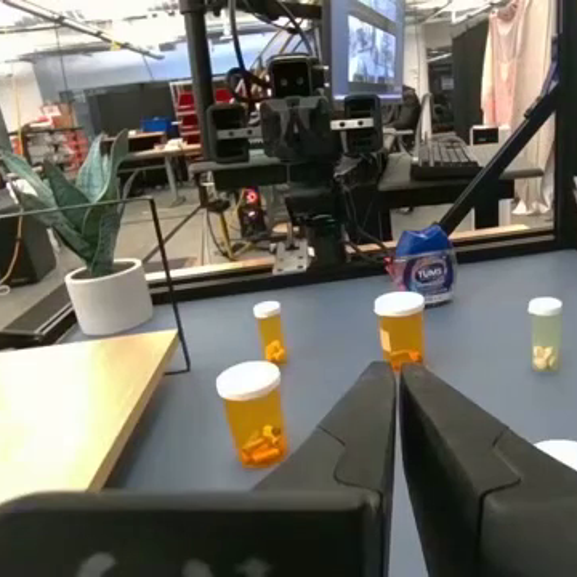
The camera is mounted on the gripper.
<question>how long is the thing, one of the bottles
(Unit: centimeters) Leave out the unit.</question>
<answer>6.6</answer>
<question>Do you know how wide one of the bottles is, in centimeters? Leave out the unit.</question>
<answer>3.4</answer>
